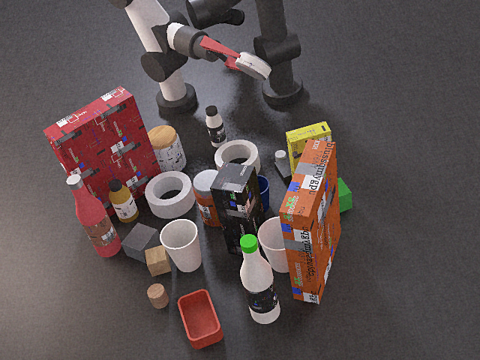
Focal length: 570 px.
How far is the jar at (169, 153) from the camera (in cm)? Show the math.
Real span ≈ 12.0 cm
Endpoints: (159, 126), (176, 170)
Span in pixels = sqrt((176 - 159)^2 + (170 - 126)^2) = 47 px
Depth = focal length * real span / span in pixels = 570 * 12.0 / 47 = 145.5 cm
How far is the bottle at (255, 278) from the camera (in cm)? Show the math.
Real span ≈ 5.7 cm
Endpoints: (242, 282), (272, 275)
Span in pixels = sqrt((272 - 242)^2 + (282 - 275)^2) = 31 px
Depth = focal length * real span / span in pixels = 570 * 5.7 / 31 = 104.8 cm
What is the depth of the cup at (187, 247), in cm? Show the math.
Real span ≈ 11.6 cm
Endpoints: (170, 222), (199, 266)
Span in pixels = sqrt((199 - 170)^2 + (266 - 222)^2) = 53 px
Depth = focal length * real span / span in pixels = 570 * 11.6 / 53 = 124.8 cm
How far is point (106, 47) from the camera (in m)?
2.002
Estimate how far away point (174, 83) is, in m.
1.620
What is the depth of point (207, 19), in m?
1.566
